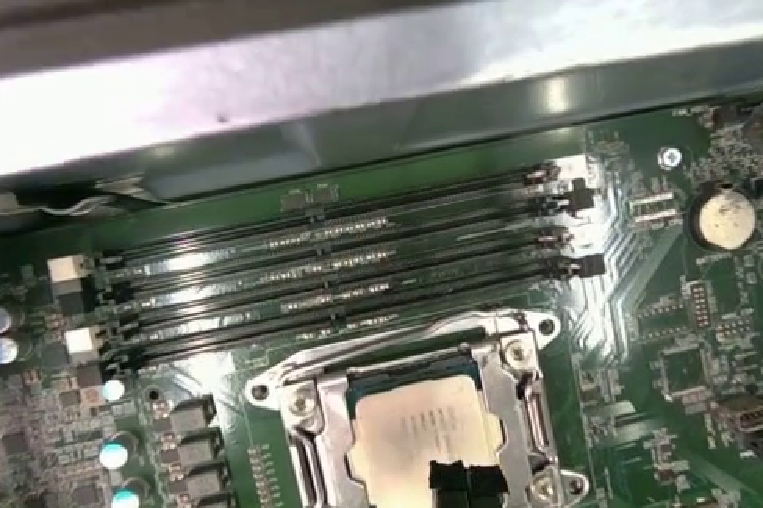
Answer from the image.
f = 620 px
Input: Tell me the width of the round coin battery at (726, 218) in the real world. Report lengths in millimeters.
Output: 23 millimeters
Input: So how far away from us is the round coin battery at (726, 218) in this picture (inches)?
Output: 8.1 inches
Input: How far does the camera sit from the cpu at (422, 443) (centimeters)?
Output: 19.6 centimeters
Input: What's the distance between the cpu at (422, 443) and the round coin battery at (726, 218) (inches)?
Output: 4.9 inches
